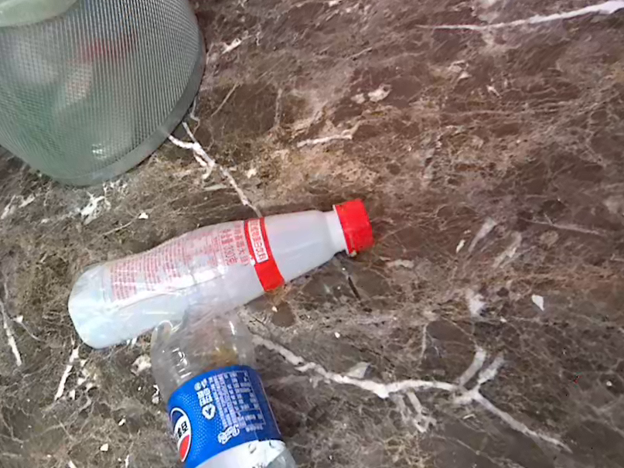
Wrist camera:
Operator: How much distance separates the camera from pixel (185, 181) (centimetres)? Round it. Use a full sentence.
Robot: The camera's distance to pixel (185, 181) comes out to 43 centimeters.
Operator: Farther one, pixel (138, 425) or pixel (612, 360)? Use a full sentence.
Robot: As for pixel (138, 425) and pixel (612, 360), the farther away is pixel (138, 425).
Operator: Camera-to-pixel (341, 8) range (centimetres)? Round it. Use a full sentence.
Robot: The estimated depth of pixel (341, 8) from the camera is 46 centimeters.
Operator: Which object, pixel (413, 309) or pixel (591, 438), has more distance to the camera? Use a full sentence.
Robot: Of the pair pixel (413, 309) and pixel (591, 438), the one farther out is pixel (413, 309).
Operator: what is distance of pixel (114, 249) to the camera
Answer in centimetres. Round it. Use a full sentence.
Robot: The range from the camera to pixel (114, 249) is 42 centimeters.
